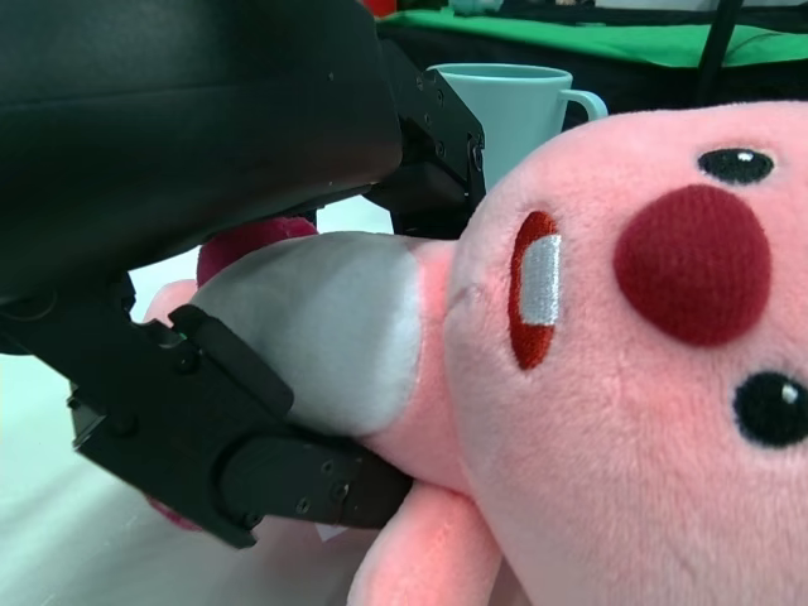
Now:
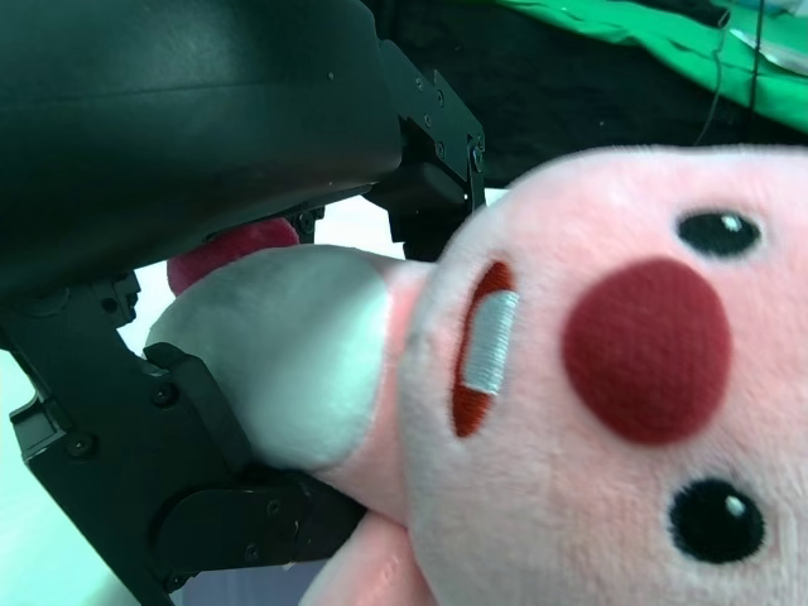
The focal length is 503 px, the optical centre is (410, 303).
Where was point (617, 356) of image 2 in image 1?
moved
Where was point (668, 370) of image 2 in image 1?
moved
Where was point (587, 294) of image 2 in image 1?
moved
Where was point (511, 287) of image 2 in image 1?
moved
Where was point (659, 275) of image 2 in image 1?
moved
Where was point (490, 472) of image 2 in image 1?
moved
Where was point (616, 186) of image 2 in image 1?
moved
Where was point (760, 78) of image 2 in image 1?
out of view
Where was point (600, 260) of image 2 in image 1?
moved
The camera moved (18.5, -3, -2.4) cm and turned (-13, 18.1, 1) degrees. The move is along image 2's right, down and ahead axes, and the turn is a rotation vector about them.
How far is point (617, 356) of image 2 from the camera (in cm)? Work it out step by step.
Same point in image 1: it moved, so can't triangulate
Depth ≈ 6.2 cm
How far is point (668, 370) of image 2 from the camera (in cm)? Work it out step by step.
Same point in image 1: it moved, so can't triangulate
Depth ≈ 5.9 cm
